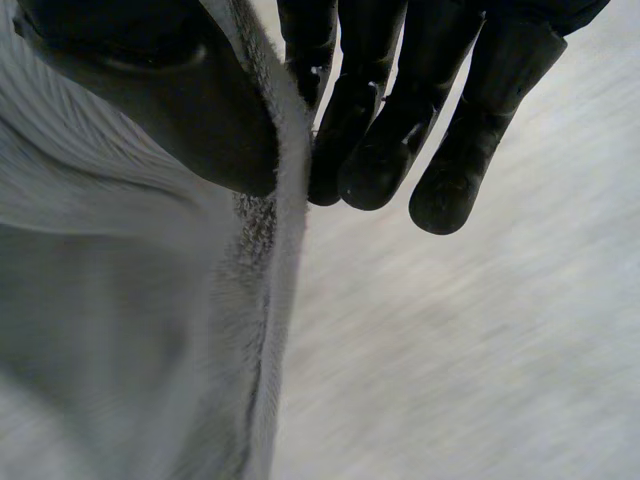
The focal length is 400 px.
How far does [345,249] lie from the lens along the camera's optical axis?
492mm

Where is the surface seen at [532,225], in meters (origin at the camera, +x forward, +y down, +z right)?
(0.483, -0.014, 0.266)

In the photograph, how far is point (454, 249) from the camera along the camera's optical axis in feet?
1.61

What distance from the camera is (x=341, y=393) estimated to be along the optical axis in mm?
511

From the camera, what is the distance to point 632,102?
449 mm

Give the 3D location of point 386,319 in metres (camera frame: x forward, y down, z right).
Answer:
(0.506, 0.106, 0.090)

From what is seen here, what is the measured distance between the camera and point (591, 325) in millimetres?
480

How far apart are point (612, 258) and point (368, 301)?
0.983 ft

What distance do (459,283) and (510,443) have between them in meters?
0.20

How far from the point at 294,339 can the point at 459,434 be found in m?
0.24

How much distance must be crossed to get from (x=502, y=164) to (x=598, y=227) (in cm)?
13.9

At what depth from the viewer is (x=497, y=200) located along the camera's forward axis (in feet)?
1.58

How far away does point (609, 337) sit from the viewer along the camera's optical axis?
476 millimetres

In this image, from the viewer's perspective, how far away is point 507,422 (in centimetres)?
48.1
